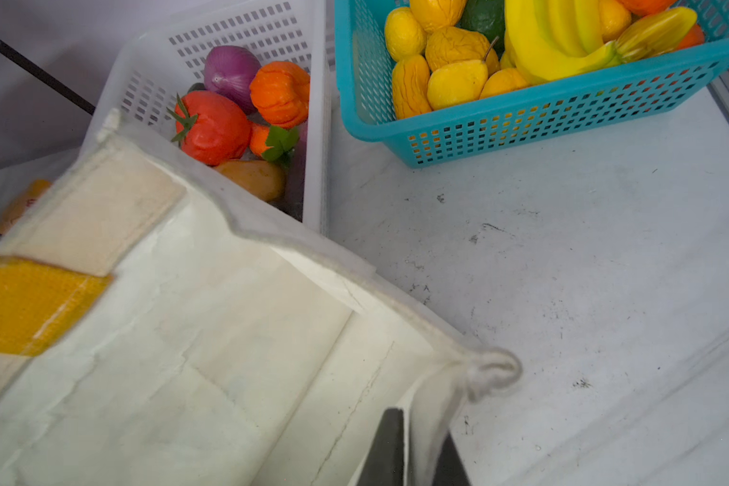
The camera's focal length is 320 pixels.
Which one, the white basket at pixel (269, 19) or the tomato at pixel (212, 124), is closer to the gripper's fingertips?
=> tomato
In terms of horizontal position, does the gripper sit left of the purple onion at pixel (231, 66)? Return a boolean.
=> false
